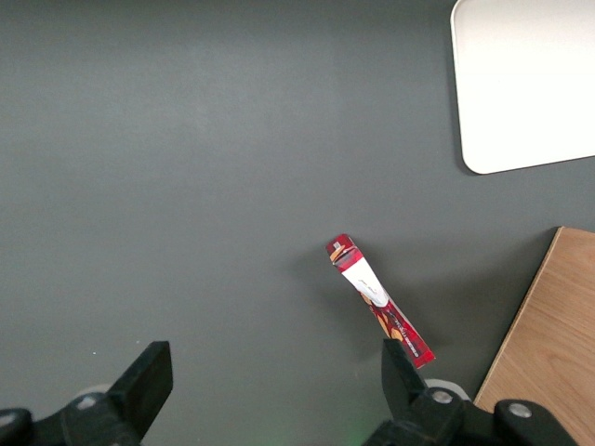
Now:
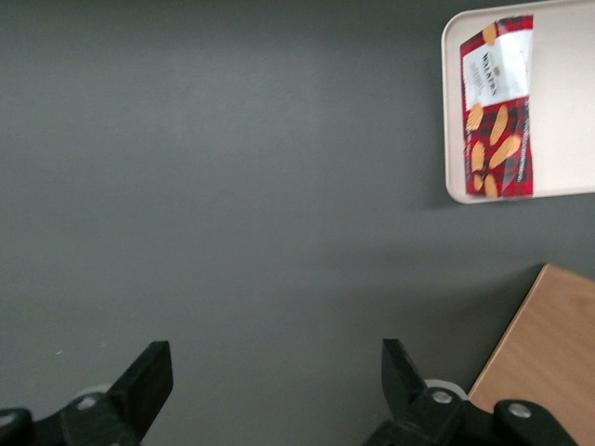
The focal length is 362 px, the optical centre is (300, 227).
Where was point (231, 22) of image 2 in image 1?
[249, 15]
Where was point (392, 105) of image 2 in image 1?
[408, 85]
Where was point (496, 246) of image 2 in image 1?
[513, 213]
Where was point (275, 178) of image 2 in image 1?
[300, 163]
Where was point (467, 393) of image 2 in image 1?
[494, 356]
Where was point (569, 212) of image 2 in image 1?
[579, 175]
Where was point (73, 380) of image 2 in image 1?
[111, 379]
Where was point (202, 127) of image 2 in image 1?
[225, 119]
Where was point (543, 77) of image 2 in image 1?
[547, 49]
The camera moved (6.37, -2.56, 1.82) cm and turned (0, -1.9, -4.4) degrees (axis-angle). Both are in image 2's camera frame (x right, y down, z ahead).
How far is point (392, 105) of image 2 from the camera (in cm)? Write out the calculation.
Same point in image 1: (408, 85)
Lens distortion: small
Corrected for the turn = (408, 85) rotated by (0, 1.9, 4.4) degrees = (432, 93)
Parallax in x = 432 − 392 = 40 px
Pixels from centre = 432 − 300 = 132 px
Depth = (focal length × move right − pixels from centre × move ahead) ÷ parallax = (362 × 6.37 − 132 × 1.82) ÷ 40 = (2305.94 − 240.24) ÷ 40 = 2065.7 ÷ 40 = 51.6 cm
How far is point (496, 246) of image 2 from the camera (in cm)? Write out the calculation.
Same point in image 1: (513, 213)
Lens distortion: small
Corrected for the turn = (513, 213) rotated by (0, 1.9, 4.4) degrees = (530, 230)
Parallax in x = 530 − 496 = 34 px
Pixels from centre = 530 − 300 = 230 px
Depth = (focal length × move right − pixels from centre × move ahead) ÷ parallax = (362 × 6.37 − 230 × 1.82) ÷ 34 = (2305.94 − 418.6) ÷ 34 = 1887.34 ÷ 34 = 55.5 cm
